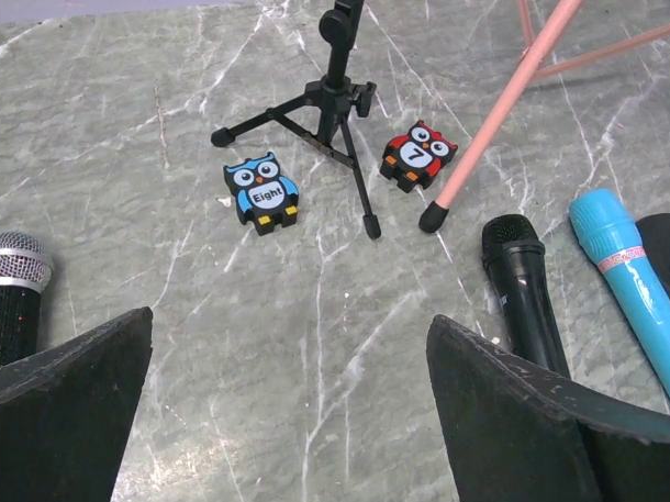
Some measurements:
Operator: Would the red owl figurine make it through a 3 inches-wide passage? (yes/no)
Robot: yes
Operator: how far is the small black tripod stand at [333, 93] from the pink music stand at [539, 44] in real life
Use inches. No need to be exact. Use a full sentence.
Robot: The segment joining the pink music stand at [539, 44] and the small black tripod stand at [333, 93] has a length of 6 inches.
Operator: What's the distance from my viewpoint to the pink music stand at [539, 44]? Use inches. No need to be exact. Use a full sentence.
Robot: Judging by eye, the pink music stand at [539, 44] is 14 inches from the camera.
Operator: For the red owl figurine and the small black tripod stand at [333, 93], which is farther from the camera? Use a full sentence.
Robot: When the red owl figurine and the small black tripod stand at [333, 93] are compared by camera distance, the farther is the red owl figurine.
